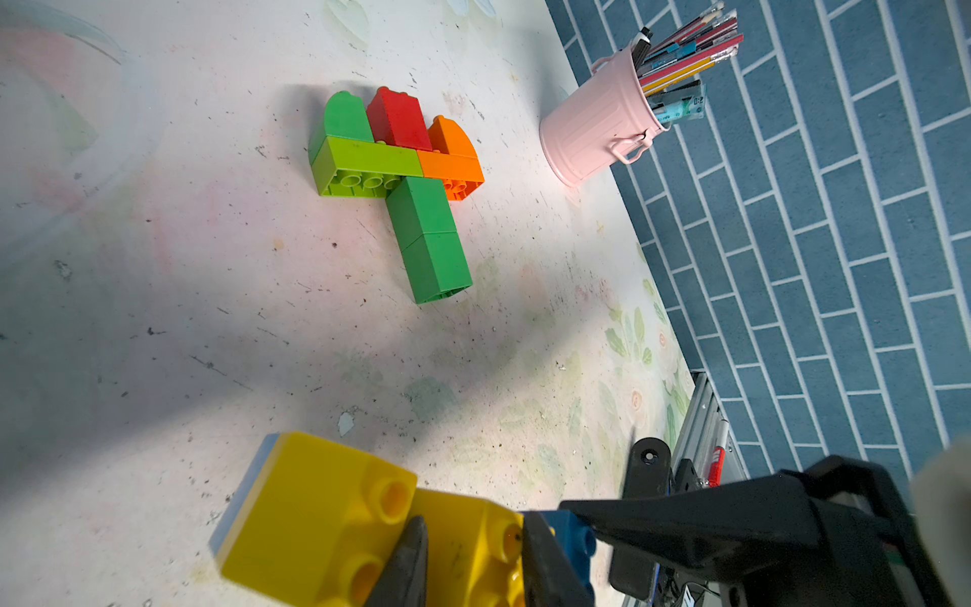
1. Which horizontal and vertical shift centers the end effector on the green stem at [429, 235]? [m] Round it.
Left 0.03 m and up 0.03 m.
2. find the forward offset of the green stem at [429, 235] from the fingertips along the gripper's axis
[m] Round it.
~0.17 m.
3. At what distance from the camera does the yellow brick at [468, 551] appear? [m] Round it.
~0.08 m.
